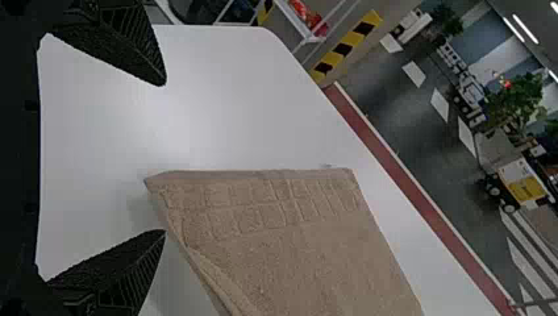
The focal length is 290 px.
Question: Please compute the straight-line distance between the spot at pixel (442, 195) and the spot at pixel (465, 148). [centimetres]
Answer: 305.1 cm.

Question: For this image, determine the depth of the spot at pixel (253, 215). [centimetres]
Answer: 30.0 cm.

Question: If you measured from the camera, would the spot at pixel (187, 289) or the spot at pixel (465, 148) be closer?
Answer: The spot at pixel (187, 289).

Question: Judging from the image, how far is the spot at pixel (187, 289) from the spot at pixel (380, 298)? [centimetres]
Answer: 24.7 cm.

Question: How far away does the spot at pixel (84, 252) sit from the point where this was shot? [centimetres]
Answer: 19.4 cm.

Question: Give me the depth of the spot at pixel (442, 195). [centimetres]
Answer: 331.9 cm.

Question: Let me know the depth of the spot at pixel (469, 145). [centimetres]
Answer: 613.0 cm.

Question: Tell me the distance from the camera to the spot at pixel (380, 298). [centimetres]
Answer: 35.2 cm.

